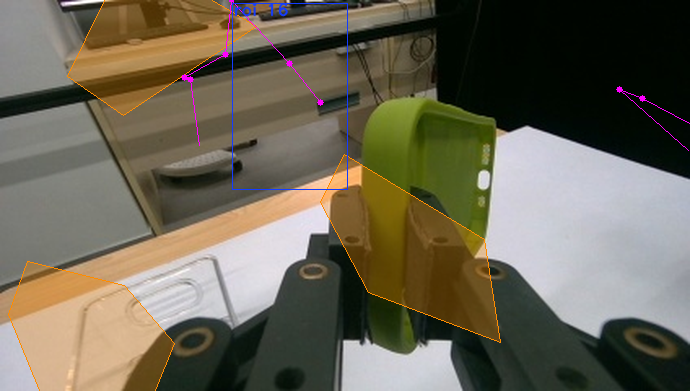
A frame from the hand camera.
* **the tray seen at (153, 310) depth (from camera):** 351 millimeters
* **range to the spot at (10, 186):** 1122 millimeters
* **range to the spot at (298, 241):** 416 millimeters
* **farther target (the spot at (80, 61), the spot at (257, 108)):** The spot at (257, 108)
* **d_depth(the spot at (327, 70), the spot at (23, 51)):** 490 millimeters
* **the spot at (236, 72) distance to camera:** 1329 millimeters
